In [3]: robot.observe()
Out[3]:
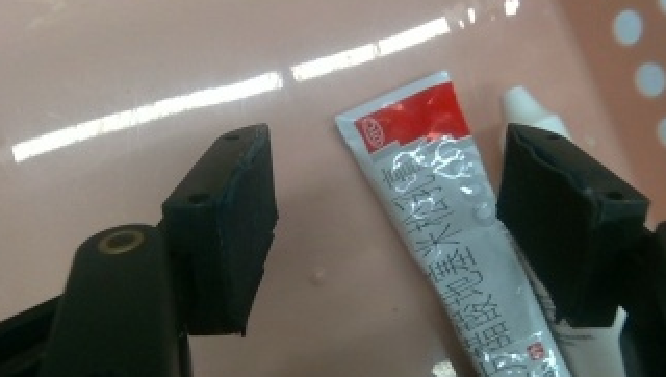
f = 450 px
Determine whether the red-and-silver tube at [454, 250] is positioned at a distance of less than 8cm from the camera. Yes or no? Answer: No
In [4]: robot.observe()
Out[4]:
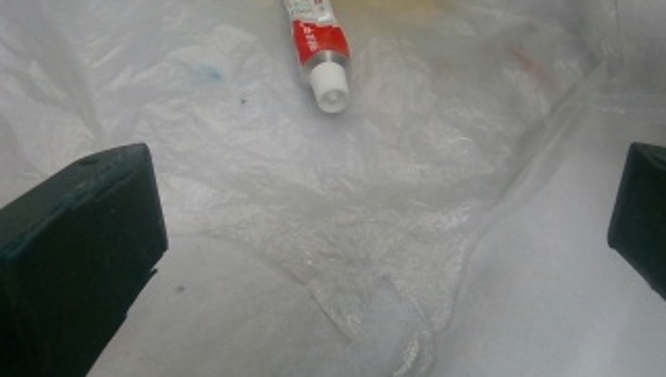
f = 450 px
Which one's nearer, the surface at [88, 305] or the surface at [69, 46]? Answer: surface at [88, 305]
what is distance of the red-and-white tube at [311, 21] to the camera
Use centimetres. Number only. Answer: 20.3
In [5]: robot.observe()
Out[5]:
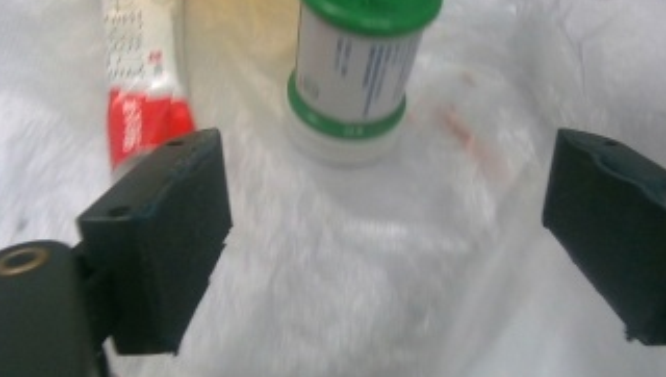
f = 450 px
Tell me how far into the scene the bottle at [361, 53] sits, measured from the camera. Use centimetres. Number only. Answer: 11.4
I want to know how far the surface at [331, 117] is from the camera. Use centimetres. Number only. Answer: 13.5
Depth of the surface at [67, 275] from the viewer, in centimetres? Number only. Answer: 6.7
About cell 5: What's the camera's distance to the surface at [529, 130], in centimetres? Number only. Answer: 16.8
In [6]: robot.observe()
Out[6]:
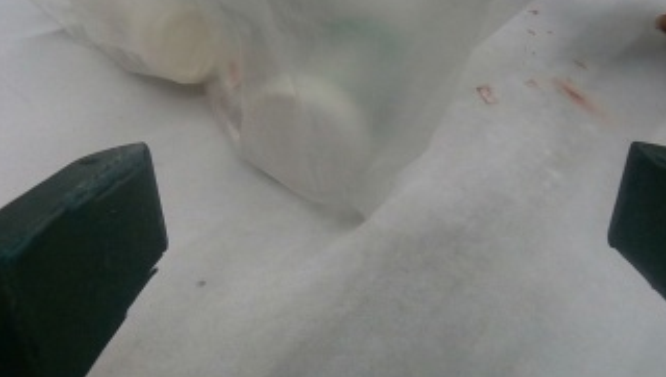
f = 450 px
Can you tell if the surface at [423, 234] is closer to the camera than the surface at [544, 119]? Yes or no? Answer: Yes
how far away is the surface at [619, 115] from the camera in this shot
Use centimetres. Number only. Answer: 20.0
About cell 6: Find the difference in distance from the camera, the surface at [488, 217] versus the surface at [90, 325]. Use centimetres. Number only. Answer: 8.9
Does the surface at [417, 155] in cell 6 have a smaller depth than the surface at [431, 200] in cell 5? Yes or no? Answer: No
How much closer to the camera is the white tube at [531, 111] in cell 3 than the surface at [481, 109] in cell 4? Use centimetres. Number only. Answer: 9.9
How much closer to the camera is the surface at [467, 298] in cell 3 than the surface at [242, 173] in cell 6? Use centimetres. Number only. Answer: 5.8
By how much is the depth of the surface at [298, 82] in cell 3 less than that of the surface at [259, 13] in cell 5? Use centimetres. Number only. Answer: 5.6
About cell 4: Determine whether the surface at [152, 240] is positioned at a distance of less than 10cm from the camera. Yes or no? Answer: Yes
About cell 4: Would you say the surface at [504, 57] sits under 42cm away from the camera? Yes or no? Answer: Yes
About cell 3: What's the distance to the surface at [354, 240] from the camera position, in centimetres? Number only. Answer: 12.3
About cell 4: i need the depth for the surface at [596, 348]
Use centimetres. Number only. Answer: 14.1
